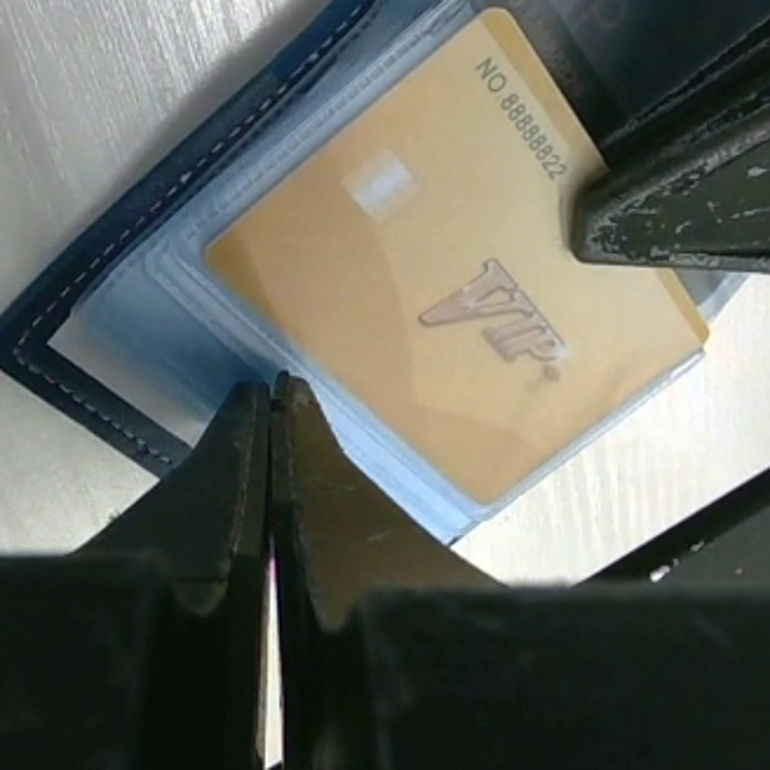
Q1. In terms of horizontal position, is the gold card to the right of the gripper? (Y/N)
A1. Y

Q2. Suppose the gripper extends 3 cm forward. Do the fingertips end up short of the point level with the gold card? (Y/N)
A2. N

